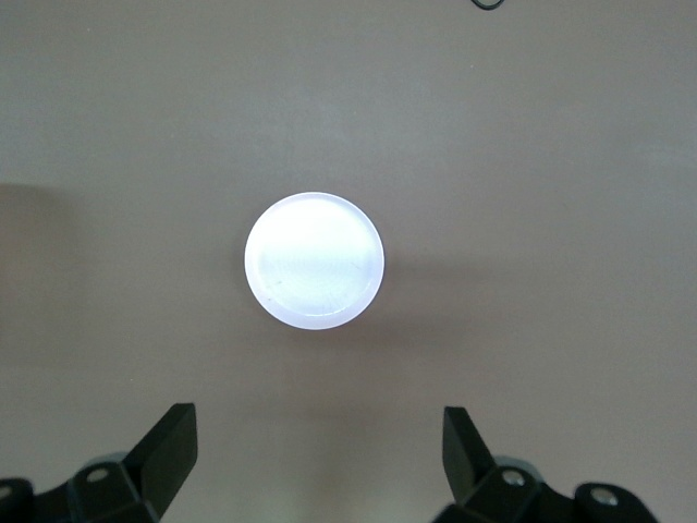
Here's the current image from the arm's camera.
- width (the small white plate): 18 cm
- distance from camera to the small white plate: 56 cm
